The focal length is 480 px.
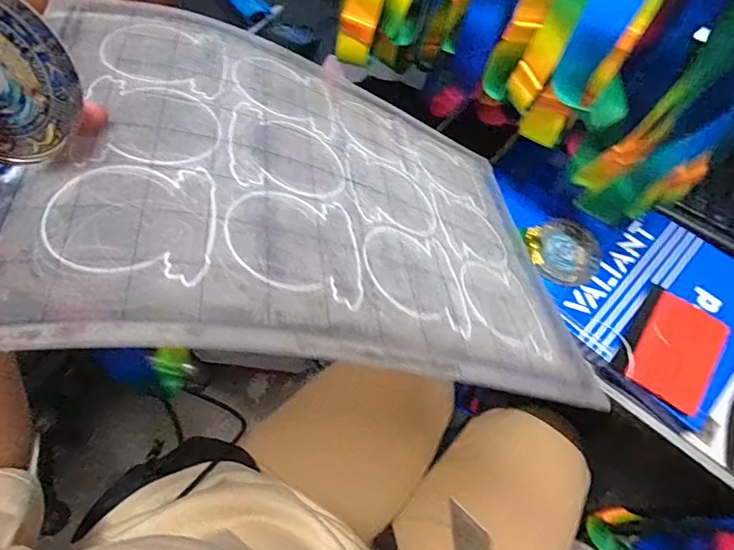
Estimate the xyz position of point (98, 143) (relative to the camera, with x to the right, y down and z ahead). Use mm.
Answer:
(-117, -58, 200)

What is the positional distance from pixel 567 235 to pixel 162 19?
39.4 centimetres

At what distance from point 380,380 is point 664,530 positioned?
44.6 centimetres

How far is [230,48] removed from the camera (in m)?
0.274

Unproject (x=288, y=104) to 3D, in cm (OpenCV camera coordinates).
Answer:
(-4.6, -10.0, 27.3)

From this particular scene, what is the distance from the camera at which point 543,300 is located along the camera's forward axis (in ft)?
1.071

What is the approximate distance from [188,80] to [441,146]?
0.662 ft

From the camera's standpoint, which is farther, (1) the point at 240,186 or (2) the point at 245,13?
(2) the point at 245,13

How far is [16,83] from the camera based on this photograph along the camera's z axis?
17.0 cm

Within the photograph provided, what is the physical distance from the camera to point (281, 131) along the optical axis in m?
0.254

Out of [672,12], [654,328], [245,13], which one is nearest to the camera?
[672,12]

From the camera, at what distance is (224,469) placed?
49.1 centimetres

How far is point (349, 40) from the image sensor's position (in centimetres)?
44.0

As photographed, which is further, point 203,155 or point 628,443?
point 628,443

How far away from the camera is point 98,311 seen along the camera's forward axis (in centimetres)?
16.4

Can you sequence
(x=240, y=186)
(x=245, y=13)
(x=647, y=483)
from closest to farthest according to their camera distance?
1. (x=240, y=186)
2. (x=245, y=13)
3. (x=647, y=483)

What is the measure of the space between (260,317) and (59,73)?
11.6 cm

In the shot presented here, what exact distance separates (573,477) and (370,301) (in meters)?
0.489

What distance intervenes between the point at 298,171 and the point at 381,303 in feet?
0.268

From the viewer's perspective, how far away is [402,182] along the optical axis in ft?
0.973

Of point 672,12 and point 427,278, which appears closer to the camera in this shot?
point 427,278

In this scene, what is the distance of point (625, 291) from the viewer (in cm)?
46.2

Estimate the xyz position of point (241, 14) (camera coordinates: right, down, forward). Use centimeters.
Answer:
(-16.7, -34.4, 60.8)
